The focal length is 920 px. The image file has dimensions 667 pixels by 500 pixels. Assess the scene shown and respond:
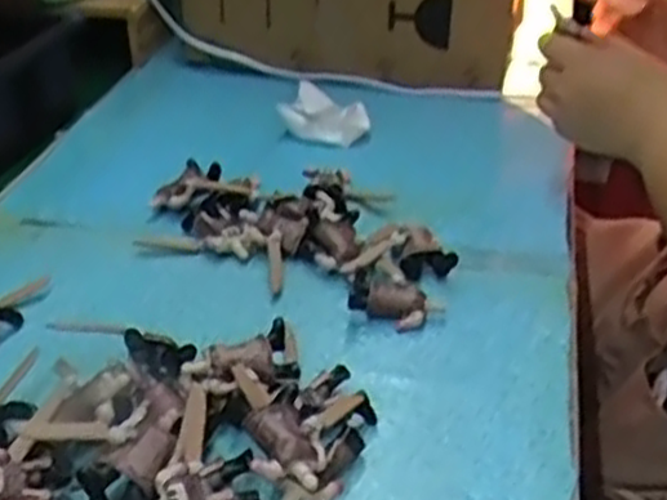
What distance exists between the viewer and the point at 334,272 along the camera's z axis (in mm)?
604

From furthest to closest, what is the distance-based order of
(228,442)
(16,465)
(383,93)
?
(383,93)
(228,442)
(16,465)

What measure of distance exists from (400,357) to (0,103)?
0.406 metres

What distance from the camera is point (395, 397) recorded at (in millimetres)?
514

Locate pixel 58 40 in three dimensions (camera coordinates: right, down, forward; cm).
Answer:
(-23.5, -17.9, 77.4)

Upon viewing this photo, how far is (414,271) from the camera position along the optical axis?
2.032 ft

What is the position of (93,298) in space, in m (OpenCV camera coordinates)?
(-0.154, 0.031, 0.583)

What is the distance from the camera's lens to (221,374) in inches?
19.00

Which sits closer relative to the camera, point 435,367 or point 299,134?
point 435,367

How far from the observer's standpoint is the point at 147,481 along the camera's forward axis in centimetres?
43.2

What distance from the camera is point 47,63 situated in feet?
2.526

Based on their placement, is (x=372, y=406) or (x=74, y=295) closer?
(x=372, y=406)

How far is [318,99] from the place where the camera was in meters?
0.784

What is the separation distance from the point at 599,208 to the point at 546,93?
0.230 meters

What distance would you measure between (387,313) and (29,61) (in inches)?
15.21

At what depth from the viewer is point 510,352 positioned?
551mm

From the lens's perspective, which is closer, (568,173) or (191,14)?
(568,173)

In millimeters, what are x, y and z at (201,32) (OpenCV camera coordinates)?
(-125, -206, 866)

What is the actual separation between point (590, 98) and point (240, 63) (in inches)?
13.77

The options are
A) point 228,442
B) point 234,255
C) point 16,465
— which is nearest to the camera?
point 16,465

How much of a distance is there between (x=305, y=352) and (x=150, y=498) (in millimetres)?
154

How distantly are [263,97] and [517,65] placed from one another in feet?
0.891

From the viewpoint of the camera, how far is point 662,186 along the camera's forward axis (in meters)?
0.589
